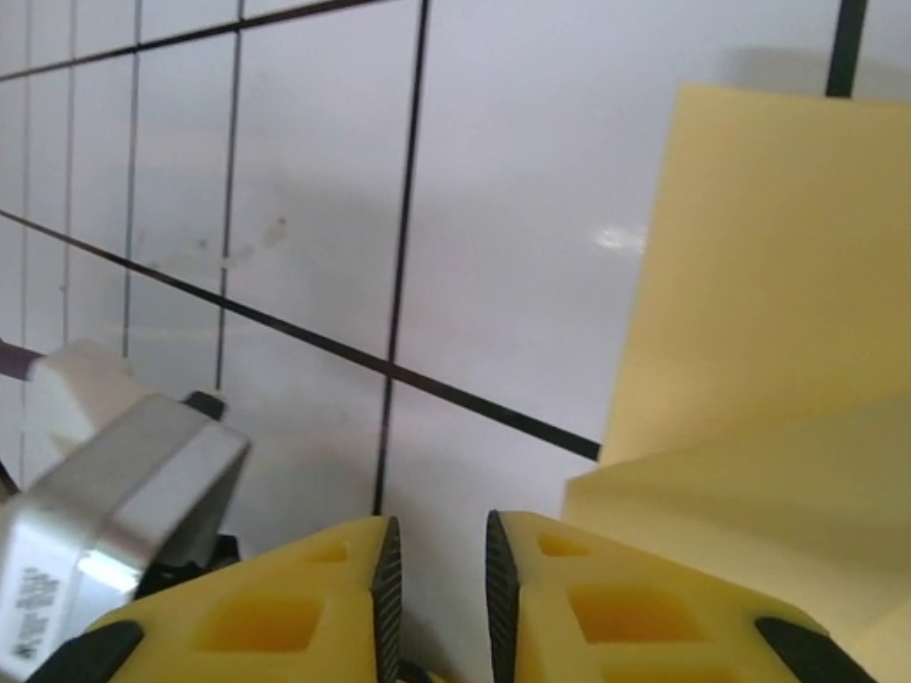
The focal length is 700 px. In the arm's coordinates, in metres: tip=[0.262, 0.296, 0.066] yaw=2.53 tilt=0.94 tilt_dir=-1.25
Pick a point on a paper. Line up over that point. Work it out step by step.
Paper: pixel (799, 304)
Where the gripper would land: (659, 481)
Offset right in the image ≈ 0.026 m
Offset up in the image ≈ 0.031 m
Image right, in the arm's axes = (cos(yaw), sin(yaw)) = (cos(2.53), sin(2.53)) = (-0.819, 0.574)
Image up, in the arm's axes = (-sin(yaw), cos(yaw)) = (-0.574, -0.819)
Move = offset right * image right + offset up * image up = 0.026 * (-0.819, 0.574) + 0.031 * (-0.574, -0.819) = (-0.039, -0.010) m
Target = tip + move = (0.262, 0.296) + (-0.039, -0.010) = (0.223, 0.286) m
Distance to move = sqrt((-0.039)^2 + (-0.010)^2) = 0.040 m
Lined up already (within 0.02 m)? 0.040 >= 0.02, so no
